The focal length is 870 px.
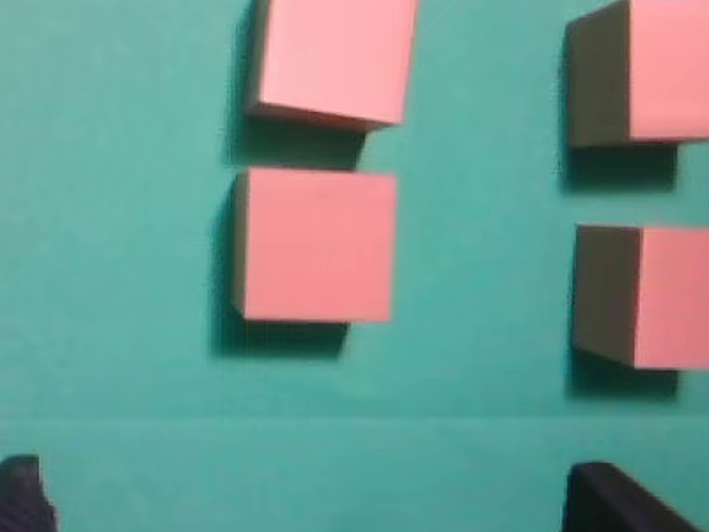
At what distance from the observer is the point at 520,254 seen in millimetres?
215

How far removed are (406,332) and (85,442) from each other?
0.08m

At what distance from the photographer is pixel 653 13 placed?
0.19 meters

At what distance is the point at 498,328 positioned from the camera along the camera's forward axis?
215 millimetres

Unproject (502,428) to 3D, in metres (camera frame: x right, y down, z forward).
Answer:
(0.036, 0.040, 0.217)

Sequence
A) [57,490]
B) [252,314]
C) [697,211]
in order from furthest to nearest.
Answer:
[697,211], [57,490], [252,314]

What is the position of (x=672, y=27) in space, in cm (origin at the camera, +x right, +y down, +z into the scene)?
(6.7, -5.0, 18.8)

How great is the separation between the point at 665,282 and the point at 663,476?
6.3 centimetres

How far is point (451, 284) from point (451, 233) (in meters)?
0.01

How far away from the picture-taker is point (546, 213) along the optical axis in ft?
0.71

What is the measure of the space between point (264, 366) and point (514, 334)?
0.06 m

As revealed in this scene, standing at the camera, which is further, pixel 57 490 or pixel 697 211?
pixel 697 211

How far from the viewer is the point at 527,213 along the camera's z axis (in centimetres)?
21.5

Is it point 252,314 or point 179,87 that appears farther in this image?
point 179,87

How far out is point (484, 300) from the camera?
21.4 centimetres

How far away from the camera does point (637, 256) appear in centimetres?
19.2

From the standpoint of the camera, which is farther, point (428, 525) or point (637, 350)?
point (428, 525)

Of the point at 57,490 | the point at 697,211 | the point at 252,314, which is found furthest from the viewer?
the point at 697,211

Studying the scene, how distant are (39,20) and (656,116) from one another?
0.14 m

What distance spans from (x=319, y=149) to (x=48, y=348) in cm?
7.6

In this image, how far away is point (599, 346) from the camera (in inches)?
8.11

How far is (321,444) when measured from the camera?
0.21m

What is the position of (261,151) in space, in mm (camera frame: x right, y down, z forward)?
(-22, -26, 200)
